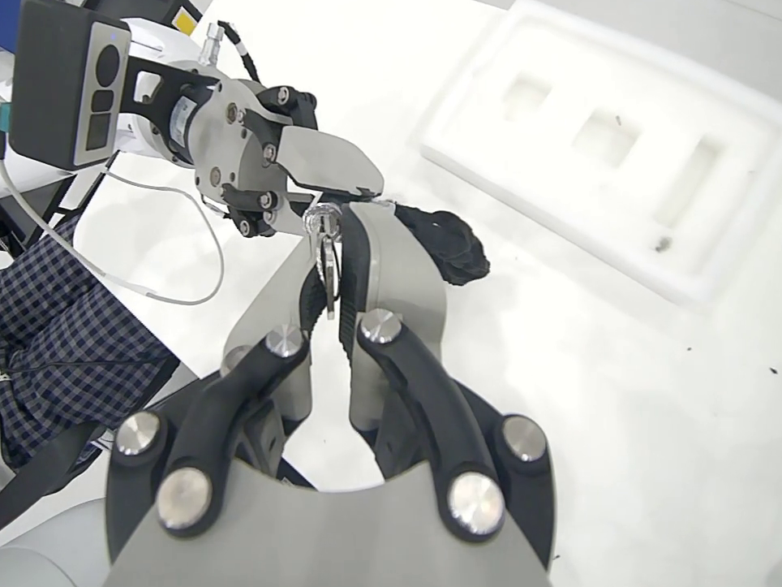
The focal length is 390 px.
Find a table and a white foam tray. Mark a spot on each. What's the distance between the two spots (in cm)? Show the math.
Table: pixel (649, 428), depth ≈ 35.0 cm
White foam tray: pixel (617, 144), depth ≈ 37.7 cm
Difference across the image ≈ 27.5 cm
Depth difference = 37.7 - 35.0 = 2.7 cm
Distance = √(difference across the image² + depth difference²) = √(27.5² + 2.7²) = 27.6 cm
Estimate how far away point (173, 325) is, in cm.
53.8
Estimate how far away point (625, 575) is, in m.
0.332
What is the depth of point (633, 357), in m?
0.365
